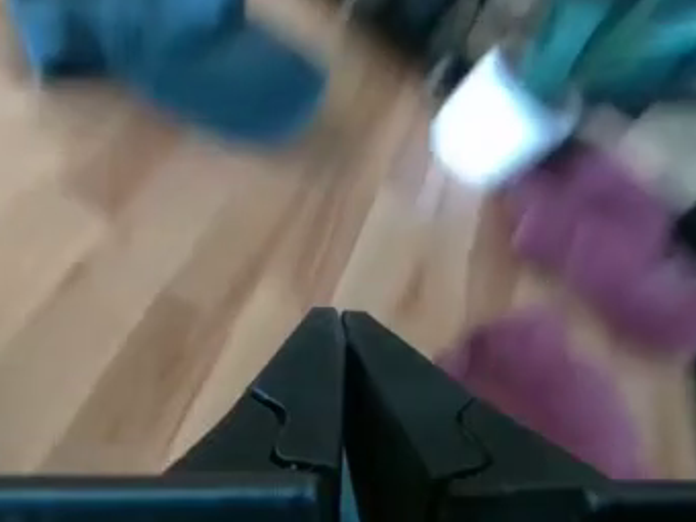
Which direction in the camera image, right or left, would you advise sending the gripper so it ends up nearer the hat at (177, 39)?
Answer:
Left.
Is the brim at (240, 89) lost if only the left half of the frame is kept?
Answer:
No.
